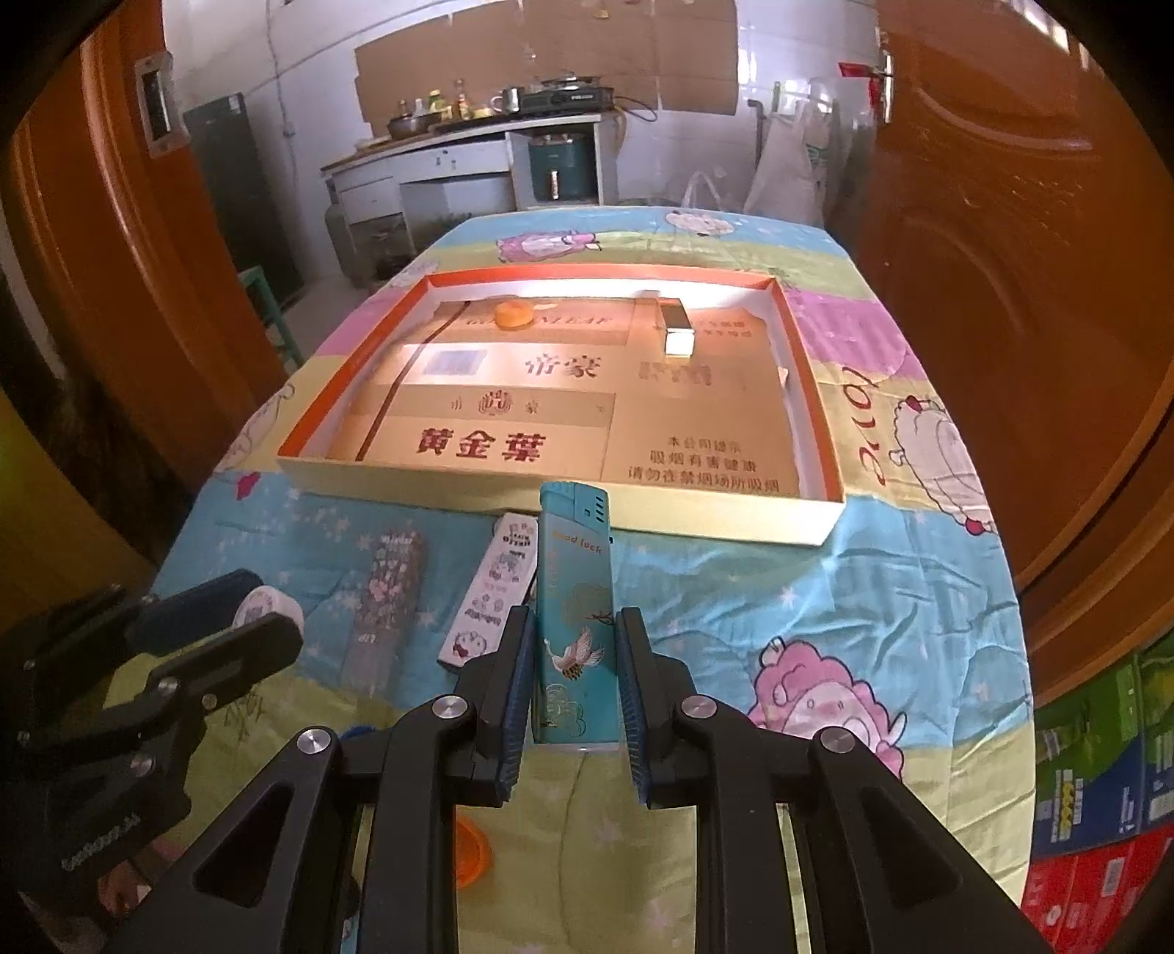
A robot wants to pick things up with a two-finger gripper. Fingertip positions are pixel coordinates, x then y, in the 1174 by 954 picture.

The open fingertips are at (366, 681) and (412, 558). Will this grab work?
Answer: No

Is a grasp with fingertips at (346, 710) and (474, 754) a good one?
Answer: No

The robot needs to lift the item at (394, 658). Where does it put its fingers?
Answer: [[351, 611], [430, 622]]

